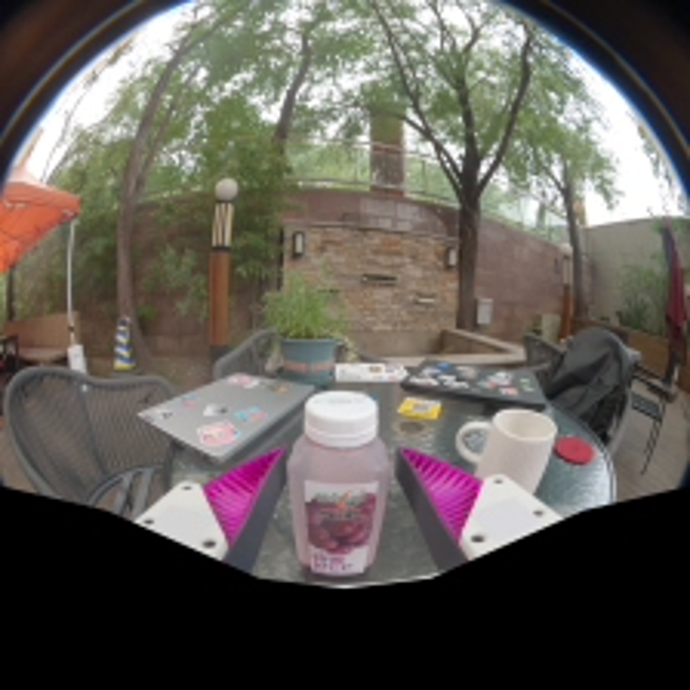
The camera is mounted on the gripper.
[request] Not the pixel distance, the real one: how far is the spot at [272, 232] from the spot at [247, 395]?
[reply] They're about 2.59m apart.
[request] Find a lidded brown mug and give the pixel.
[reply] I don't see the lidded brown mug anywhere in the frame.
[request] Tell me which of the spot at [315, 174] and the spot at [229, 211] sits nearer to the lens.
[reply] It's the spot at [229, 211].
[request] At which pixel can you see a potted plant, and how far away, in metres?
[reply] [306, 318], 0.61m
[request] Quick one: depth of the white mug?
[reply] Estimated at 0.23m.
